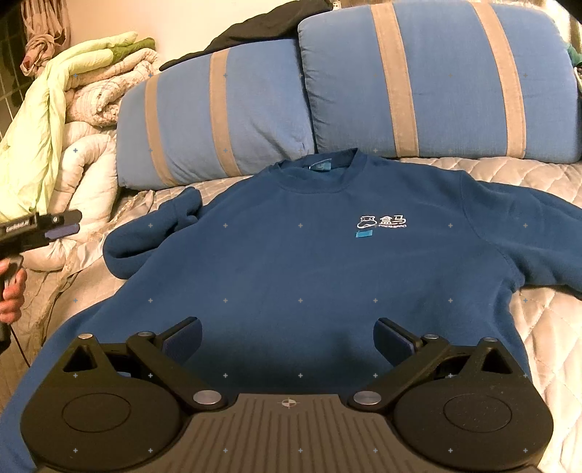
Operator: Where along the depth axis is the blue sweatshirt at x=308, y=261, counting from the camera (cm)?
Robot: 27.1 cm.
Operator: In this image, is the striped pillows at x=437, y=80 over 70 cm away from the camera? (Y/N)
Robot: N.
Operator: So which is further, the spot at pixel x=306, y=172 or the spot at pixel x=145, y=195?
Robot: The spot at pixel x=145, y=195.
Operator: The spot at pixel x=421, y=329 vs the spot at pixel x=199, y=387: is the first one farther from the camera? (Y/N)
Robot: Y.
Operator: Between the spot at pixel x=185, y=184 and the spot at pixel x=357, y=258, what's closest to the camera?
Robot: The spot at pixel x=357, y=258.
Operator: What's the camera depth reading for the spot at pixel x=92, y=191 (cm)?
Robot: 56.3 cm.
